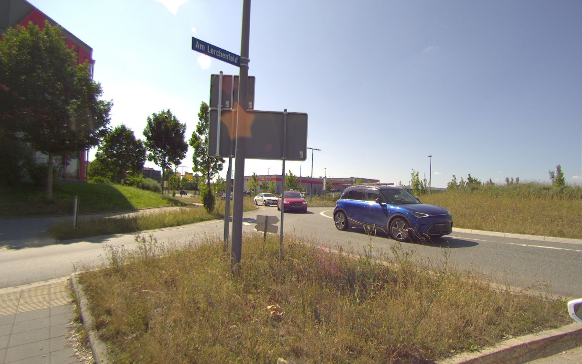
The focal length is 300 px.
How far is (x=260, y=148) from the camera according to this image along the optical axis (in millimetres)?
5729

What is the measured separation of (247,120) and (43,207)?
1310 cm

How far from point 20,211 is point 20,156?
18.6ft

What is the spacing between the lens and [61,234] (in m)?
8.72

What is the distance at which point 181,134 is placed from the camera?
28356 mm

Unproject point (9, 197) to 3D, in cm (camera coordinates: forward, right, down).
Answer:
(1393, -1324, 58)

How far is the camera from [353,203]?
10.2 metres

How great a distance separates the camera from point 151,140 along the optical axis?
28.2 metres

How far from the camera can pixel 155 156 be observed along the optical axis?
1091 inches

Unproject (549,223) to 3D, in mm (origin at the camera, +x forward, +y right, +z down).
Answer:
(11136, 9554, 1407)

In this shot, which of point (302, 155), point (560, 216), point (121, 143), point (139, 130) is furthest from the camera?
point (121, 143)

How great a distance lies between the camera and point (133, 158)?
144 feet

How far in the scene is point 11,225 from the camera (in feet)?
32.7

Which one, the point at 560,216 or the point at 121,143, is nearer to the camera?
the point at 560,216

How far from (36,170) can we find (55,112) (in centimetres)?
592

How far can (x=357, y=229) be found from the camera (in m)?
10.6

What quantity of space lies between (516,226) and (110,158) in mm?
49843

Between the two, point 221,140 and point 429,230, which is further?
point 429,230

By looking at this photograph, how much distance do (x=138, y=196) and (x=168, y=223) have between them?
10.1 m

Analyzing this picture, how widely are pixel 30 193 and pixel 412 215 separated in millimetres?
17817

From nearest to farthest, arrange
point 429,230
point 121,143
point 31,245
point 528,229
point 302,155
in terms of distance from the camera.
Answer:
point 302,155
point 31,245
point 429,230
point 528,229
point 121,143

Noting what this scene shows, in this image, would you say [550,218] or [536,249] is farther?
[550,218]

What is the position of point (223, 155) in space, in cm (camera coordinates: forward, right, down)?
(565, -132, -52)
